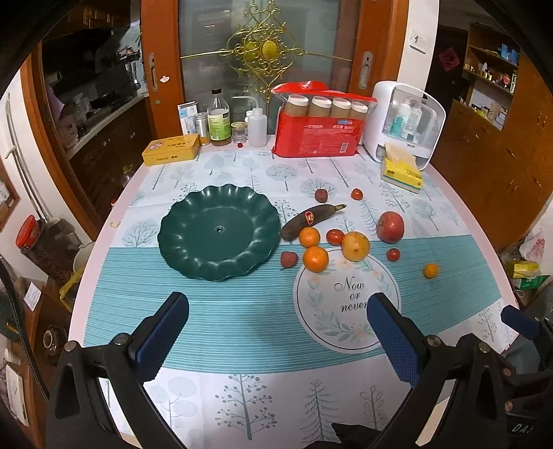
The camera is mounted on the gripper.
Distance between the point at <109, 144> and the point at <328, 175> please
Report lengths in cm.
It comes to 157.7 centimetres.

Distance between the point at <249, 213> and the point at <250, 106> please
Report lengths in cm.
It comes to 48.7 centimetres.

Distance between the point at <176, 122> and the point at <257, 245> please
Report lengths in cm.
It comes to 61.3 centimetres.

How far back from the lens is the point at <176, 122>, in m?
The camera is 0.653 metres from the point at <176, 122>.

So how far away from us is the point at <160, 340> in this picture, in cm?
The point at <160, 340> sits about 7.7 centimetres away.

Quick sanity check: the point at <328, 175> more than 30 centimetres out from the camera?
Yep

